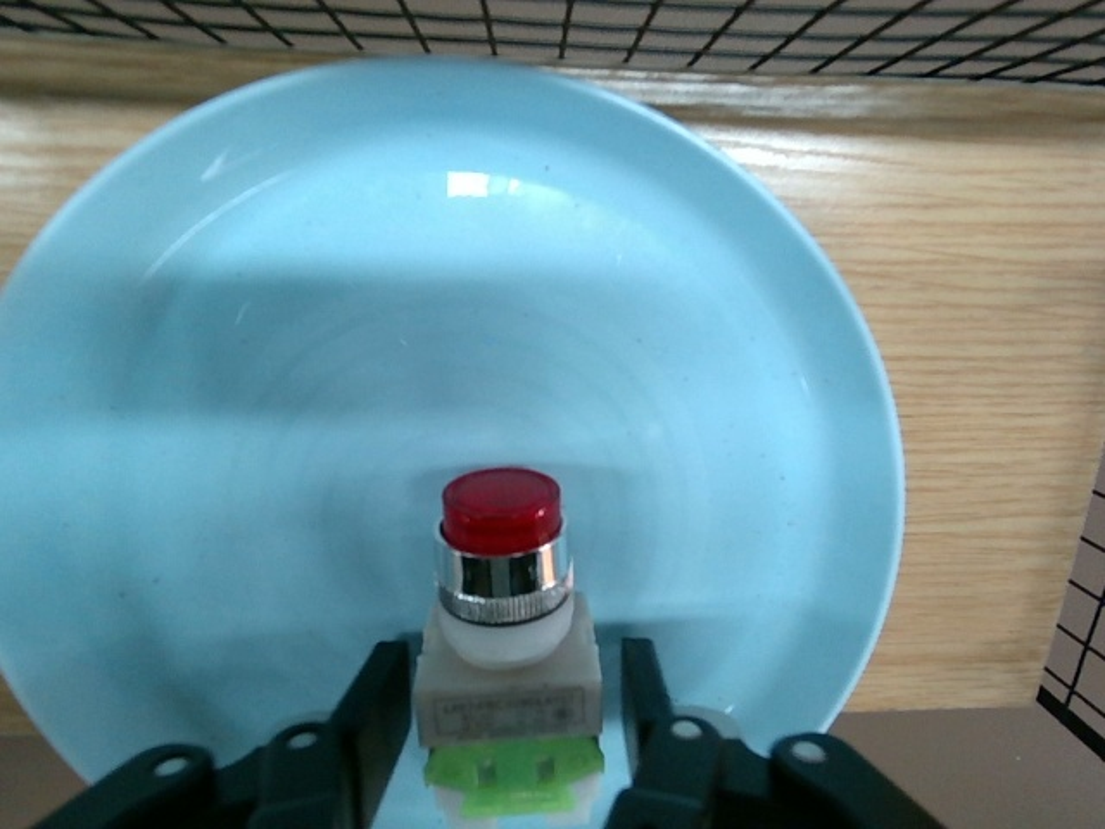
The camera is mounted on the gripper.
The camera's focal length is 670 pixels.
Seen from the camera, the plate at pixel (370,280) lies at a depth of fourteen centimetres.
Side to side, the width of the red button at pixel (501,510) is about two centimetres.
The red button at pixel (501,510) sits thirteen centimetres from the camera.
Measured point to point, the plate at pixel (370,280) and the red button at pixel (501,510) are five centimetres apart.
